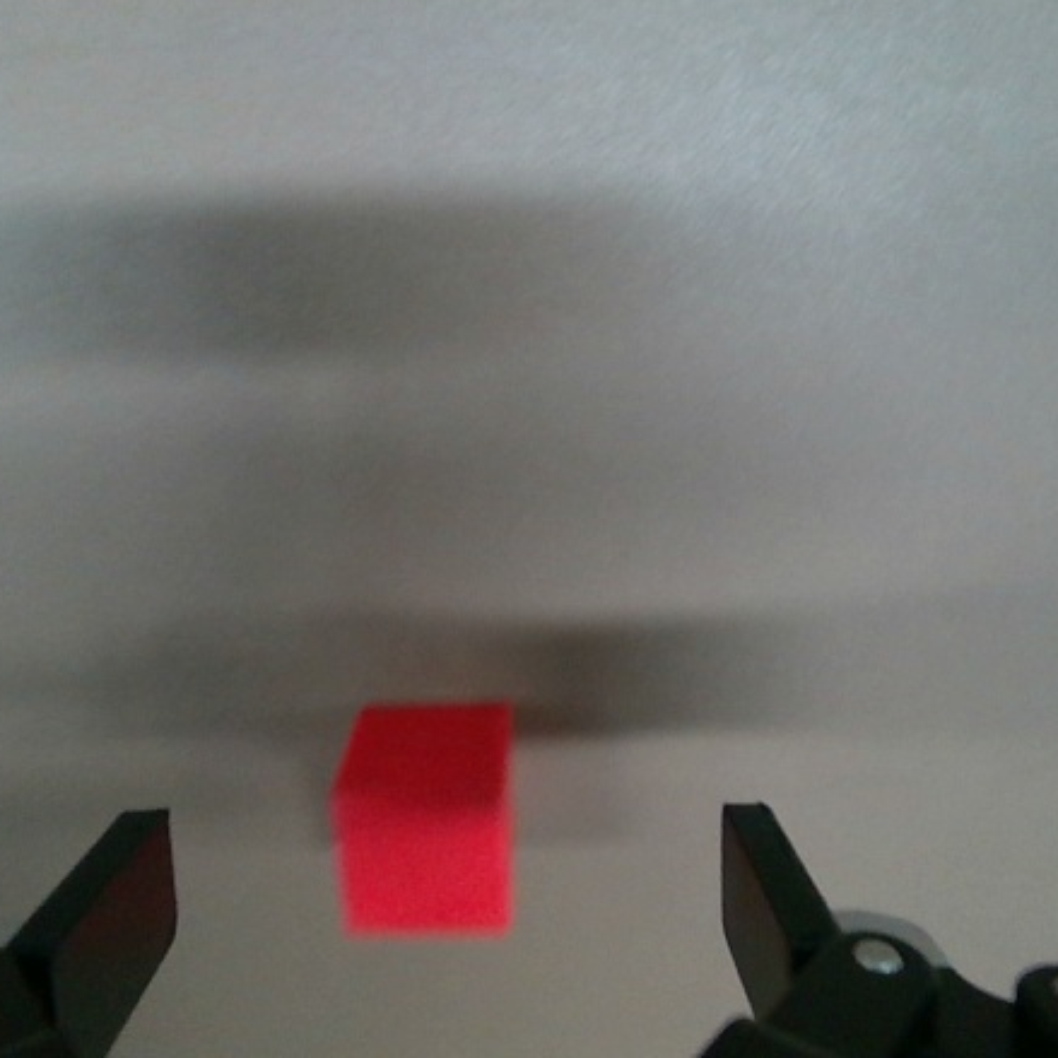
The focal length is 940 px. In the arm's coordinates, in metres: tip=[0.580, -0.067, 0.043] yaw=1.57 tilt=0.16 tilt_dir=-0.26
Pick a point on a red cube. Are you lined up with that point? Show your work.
Red cube: pixel (420, 794)
Going straight down, the gripper lands at: (469, 686)
Gap right in the image ≈ -0.008 m
Gap up in the image ≈ -0.009 m
Image right, in the arm's axes = (cos(yaw), sin(yaw)) = (cos(1.57), sin(1.57)) = (0.001, 1.000)
Image up, in the arm's axes = (-sin(yaw), cos(yaw)) = (-1.000, 0.001)
Move = gap right × image right + gap up × image up = -0.008 × (0.001, 1.000) + (-0.009) × (-1.000, 0.001) = (0.009, -0.008) m
New position = tip + move = (0.580, -0.067) + (0.009, -0.008) = (0.589, -0.075) m
Length of the move = √(0.009² + (-0.008)²) = 0.012 m
Lined up (within 0.02 m)? 0.012 < 0.02, so yes
